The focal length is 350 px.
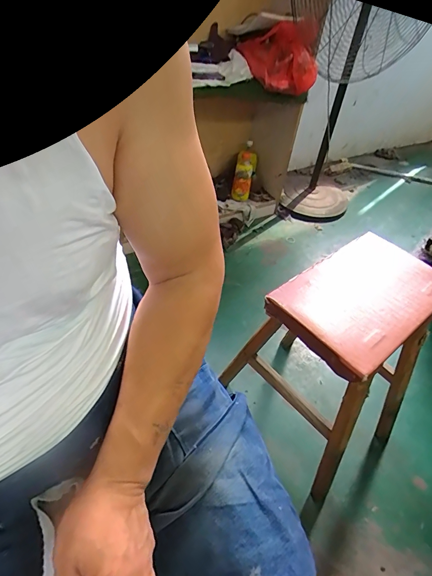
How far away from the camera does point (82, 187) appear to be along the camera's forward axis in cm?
22.6

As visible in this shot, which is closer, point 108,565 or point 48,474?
point 108,565

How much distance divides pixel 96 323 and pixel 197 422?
179 mm

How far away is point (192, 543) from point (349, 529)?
0.646m

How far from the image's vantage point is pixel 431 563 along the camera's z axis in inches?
32.32

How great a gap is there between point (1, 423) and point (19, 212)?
16.4 cm

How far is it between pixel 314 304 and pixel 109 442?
454 mm

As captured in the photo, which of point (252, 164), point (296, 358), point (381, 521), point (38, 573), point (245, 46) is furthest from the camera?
point (252, 164)

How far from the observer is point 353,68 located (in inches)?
60.35

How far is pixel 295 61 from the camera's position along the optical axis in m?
1.250

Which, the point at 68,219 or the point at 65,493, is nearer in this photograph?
the point at 68,219

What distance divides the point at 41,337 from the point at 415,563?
3.285 feet

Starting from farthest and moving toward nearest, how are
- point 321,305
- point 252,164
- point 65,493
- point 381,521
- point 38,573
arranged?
point 252,164 → point 381,521 → point 321,305 → point 65,493 → point 38,573

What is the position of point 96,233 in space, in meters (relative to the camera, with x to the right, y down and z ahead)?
(-0.086, -0.039, 0.254)

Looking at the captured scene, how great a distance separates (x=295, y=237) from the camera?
1.724 meters

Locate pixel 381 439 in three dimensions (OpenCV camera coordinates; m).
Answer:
(0.482, 0.441, 1.030)

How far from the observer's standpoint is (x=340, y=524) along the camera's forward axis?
0.847m

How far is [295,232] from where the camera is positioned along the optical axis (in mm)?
1757

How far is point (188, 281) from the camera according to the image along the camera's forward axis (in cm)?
35.6

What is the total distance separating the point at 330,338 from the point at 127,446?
1.305 ft

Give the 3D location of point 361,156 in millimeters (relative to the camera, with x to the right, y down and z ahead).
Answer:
(1076, -972, 2622)

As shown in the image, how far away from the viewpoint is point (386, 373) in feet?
2.941
